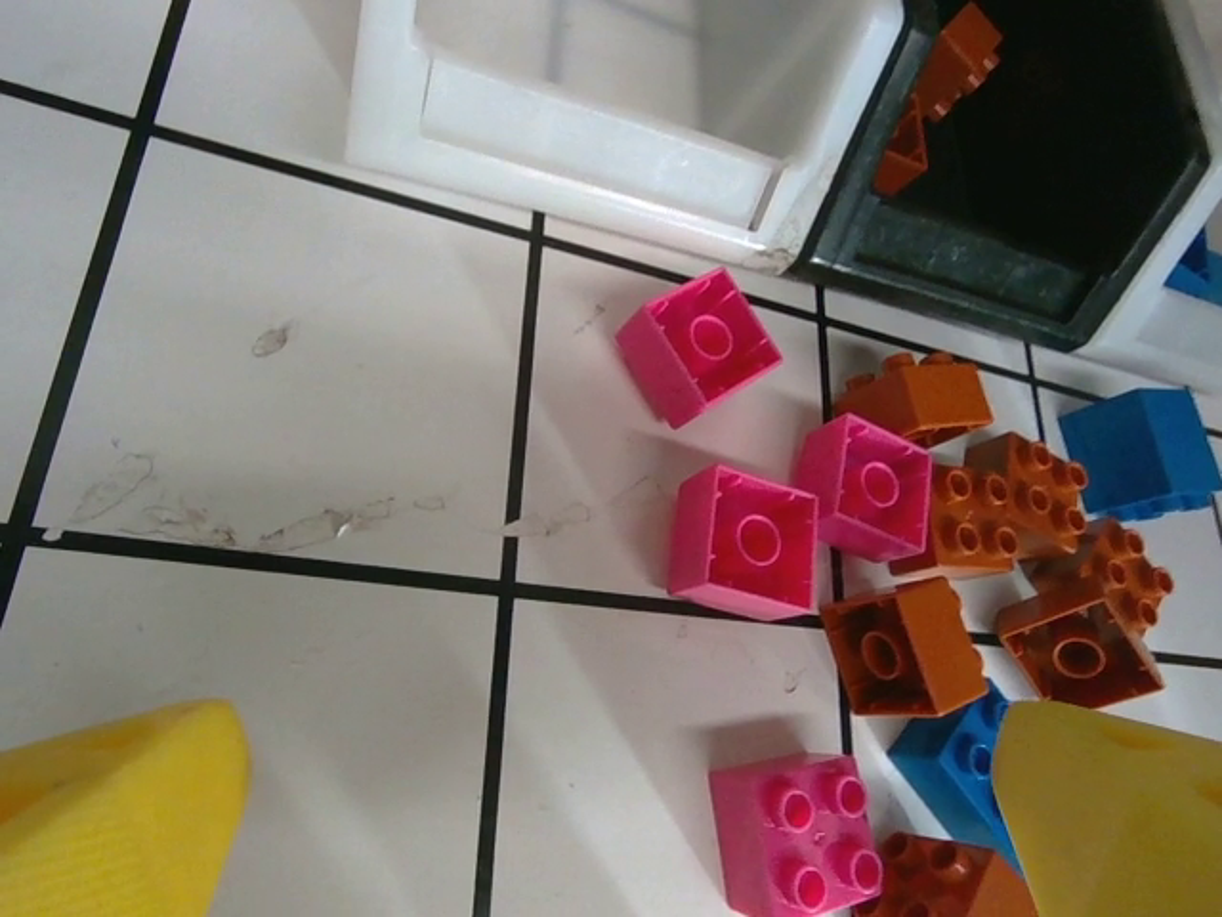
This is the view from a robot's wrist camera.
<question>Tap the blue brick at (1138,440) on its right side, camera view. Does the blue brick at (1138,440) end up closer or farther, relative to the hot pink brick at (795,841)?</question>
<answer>closer</answer>
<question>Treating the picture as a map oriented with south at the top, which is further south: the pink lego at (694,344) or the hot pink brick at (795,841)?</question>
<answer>the pink lego</answer>
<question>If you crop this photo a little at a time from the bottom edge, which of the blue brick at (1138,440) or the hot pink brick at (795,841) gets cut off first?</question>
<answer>the hot pink brick</answer>
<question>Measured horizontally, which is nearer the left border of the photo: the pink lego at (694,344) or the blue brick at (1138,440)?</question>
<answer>the pink lego</answer>
